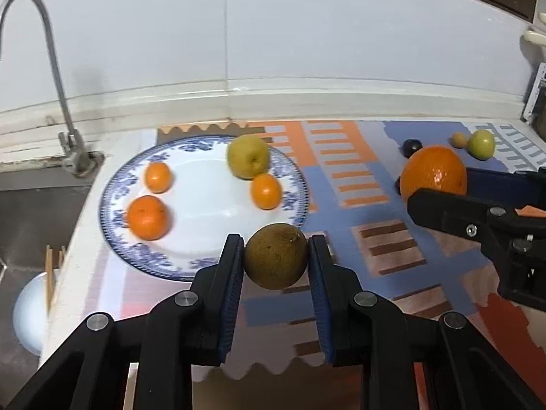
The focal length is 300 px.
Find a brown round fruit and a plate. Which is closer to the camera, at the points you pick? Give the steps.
Brown round fruit: pixel (277, 250), depth ≈ 10.5 cm
Plate: pixel (209, 204), depth ≈ 30.2 cm
Depths: 10.5 < 30.2
Closer: brown round fruit
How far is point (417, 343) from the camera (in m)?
0.06
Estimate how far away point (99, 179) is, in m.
0.33
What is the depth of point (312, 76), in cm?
45.5
